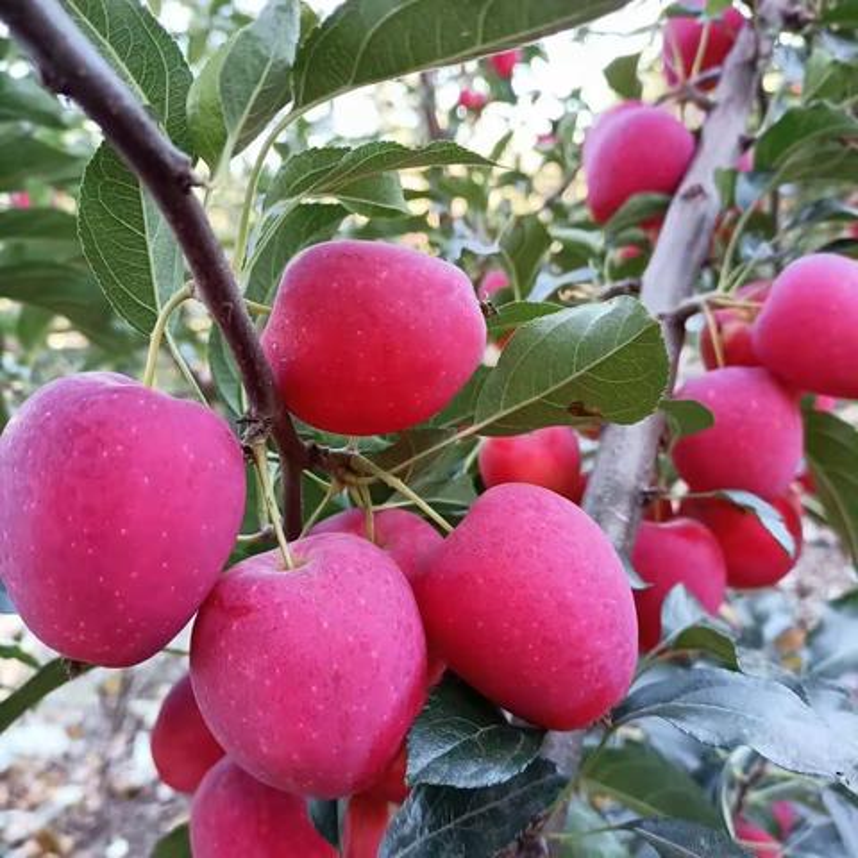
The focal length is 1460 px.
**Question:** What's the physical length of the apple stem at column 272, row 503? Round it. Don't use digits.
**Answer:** Three centimetres

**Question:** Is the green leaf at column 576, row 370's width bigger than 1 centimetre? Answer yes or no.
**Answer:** Yes

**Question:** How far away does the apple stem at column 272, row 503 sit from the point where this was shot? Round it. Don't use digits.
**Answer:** Thirty centimetres

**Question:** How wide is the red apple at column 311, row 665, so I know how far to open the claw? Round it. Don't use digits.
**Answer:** Four centimetres

